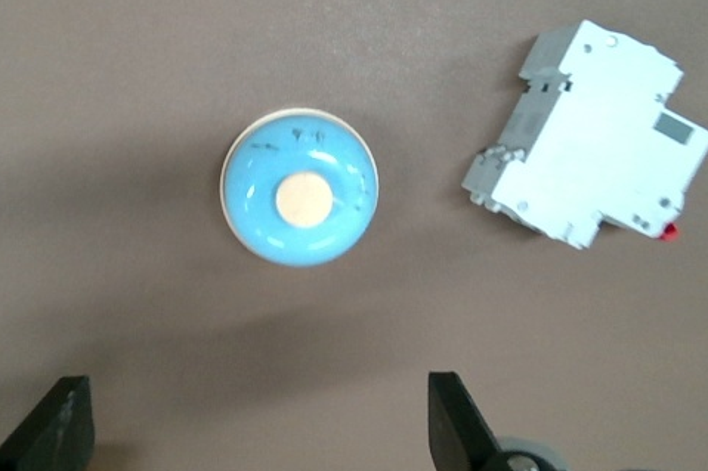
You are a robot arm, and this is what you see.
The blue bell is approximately 0.059 m in width.
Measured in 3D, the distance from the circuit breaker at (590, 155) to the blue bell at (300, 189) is 0.108 m.
